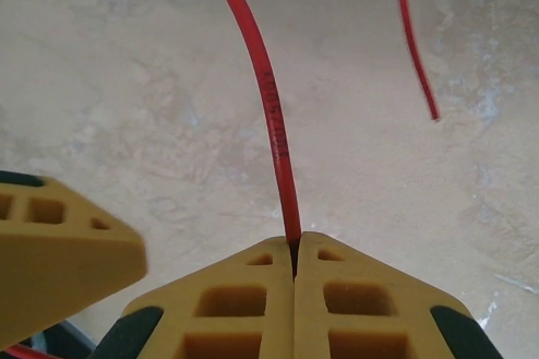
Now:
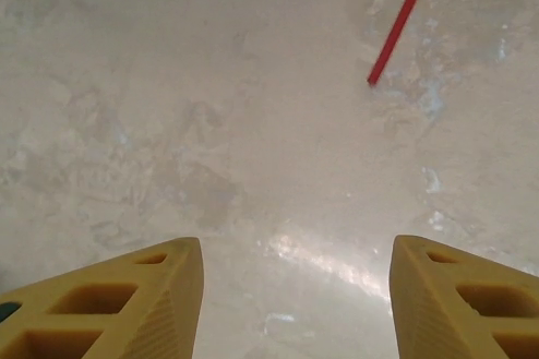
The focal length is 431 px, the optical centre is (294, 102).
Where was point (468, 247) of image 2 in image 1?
[511, 239]
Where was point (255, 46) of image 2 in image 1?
[332, 49]
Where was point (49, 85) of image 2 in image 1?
[129, 68]
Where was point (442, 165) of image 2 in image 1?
[492, 164]
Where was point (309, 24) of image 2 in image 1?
[383, 34]
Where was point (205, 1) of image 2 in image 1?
[291, 7]
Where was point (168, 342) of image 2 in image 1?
on the gripper
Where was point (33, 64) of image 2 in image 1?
[117, 49]
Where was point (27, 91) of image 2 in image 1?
[107, 71]
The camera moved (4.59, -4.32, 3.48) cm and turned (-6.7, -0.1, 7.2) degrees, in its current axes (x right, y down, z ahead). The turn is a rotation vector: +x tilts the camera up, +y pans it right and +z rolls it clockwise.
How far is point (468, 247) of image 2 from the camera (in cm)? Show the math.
Match in image 1: (511, 239)
Lens distortion: small
Corrected for the turn = (511, 239) rotated by (6.7, 0.1, -7.2) degrees = (518, 158)
Parallax in y = 158 - 247 = -89 px
Pixels from centre = 158 - 102 = 56 px
Depth = (focal length * move down - pixels from centre * move ahead) / parallax = (431 * (-4.32) - 56 * 3.48) / (-89) = (-1861.92 - 194.88) / (-89) = -2056.8 / (-89) = 23.1 cm
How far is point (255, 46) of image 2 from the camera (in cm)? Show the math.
Match in image 1: (332, 49)
Lens distortion: small
Corrected for the turn = (332, 49) rotated by (6.7, 0.1, -7.2) degrees = (323, -8)
Parallax in x = 323 - 255 = 68 px
Pixels from centre = 323 - 294 = 29 px
Depth = (focal length * move right - pixels from centre * move ahead) / parallax = (431 * 4.59 - 29 * 3.48) / 68 = (1978.29 - 100.92) / 68 = 1877.37 / 68 = 27.6 cm
